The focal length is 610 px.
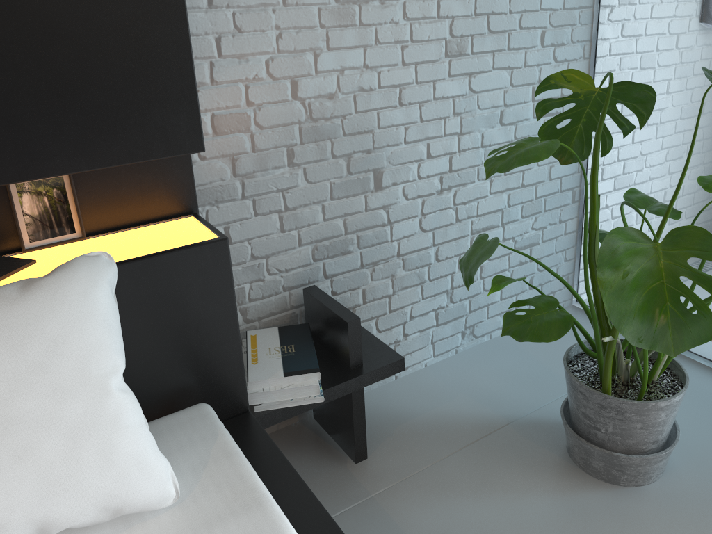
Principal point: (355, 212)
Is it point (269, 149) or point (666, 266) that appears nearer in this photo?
point (666, 266)

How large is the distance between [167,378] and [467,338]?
1245 millimetres

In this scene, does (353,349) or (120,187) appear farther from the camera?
(353,349)

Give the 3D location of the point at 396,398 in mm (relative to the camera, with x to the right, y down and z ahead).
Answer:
(133, 609, 2003)

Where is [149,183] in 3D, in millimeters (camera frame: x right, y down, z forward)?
(-472, -66, 1407)

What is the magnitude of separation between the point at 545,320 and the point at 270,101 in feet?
3.00

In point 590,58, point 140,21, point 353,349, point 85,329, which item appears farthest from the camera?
point 590,58

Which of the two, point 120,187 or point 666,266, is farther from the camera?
point 120,187

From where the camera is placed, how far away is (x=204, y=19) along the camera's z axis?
146cm

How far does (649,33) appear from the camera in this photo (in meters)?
2.02

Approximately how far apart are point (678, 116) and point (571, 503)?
4.08ft

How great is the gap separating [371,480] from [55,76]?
126cm

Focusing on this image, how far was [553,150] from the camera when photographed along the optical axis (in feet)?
4.18

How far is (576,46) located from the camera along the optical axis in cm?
217

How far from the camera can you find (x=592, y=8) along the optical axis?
2.17m

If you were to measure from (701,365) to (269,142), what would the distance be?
1.65 m

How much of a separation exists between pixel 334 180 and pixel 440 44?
527 millimetres

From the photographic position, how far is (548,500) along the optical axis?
5.16 feet

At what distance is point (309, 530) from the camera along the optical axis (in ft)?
3.63

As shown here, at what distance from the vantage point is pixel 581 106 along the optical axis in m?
1.64

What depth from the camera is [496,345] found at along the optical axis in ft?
7.47

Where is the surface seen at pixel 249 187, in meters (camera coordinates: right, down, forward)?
(-0.28, -0.07, 1.63)

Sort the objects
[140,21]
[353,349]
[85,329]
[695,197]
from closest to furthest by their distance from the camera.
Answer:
1. [85,329]
2. [140,21]
3. [353,349]
4. [695,197]
